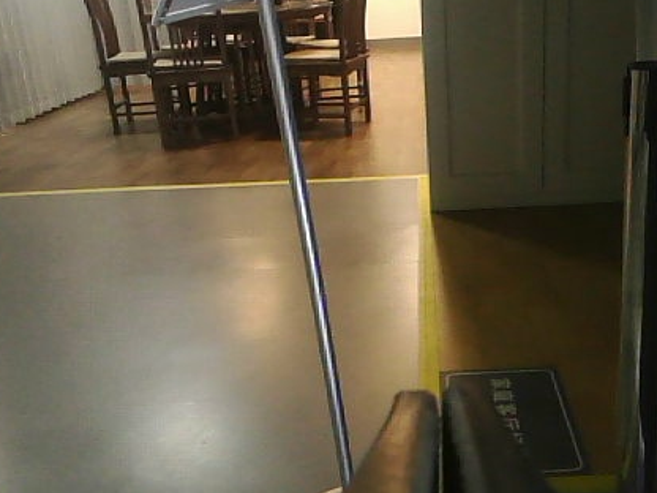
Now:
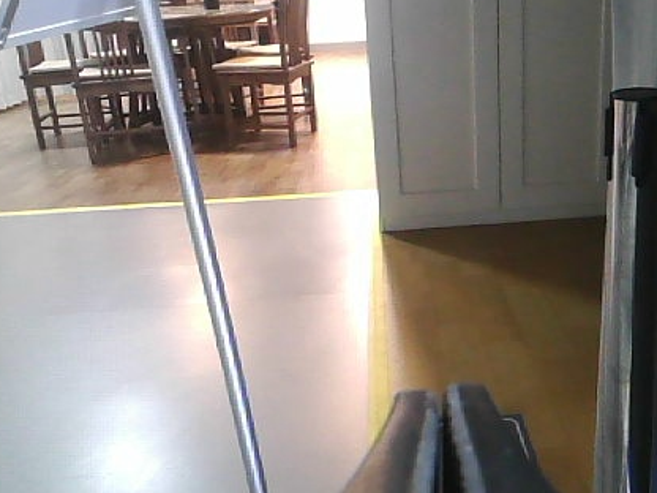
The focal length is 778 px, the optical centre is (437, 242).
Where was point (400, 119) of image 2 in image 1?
[451, 106]
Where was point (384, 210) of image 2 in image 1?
[434, 192]
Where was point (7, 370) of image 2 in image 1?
[101, 320]
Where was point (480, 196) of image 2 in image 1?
[524, 180]
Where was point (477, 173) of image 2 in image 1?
[522, 157]
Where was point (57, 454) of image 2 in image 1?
[150, 386]
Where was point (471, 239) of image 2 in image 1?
[514, 219]
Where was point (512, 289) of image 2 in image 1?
[551, 263]
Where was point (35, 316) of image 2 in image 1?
[122, 277]
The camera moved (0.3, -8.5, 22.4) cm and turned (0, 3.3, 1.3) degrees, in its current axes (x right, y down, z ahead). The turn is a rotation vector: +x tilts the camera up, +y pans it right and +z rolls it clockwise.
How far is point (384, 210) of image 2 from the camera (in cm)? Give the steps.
Same point in image 1: (434, 192)
Lens distortion: small
Corrected for the turn = (434, 192) rotated by (0, -3.3, -1.3) degrees = (388, 192)
Disparity in y = 192 - 210 = -18 px
Pixels from centre = 192 - 242 = -50 px
Depth = (focal length * move down - pixels from centre * move ahead) / disparity = (778 * (-8.5) - (-50) * 22.4) / (-18) = (-6613 - (-1120)) / (-18) = -5493 / (-18) = 305.2 cm
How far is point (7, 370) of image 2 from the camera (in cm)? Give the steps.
Same point in image 1: (101, 320)
Lens distortion: small
Corrected for the turn = (101, 320) rotated by (0, -3.3, -1.3) degrees = (48, 330)
Disparity in x = 48 - 7 = 41 px
Pixels from centre = 48 - 437 = -389 px
Depth = (focal length * move right - pixels from centre * move ahead) / disparity = (778 * 0.3 - (-389) * 22.4) / 41 = (233.4 - (-8713.6)) / 41 = 8947 / 41 = 218.2 cm
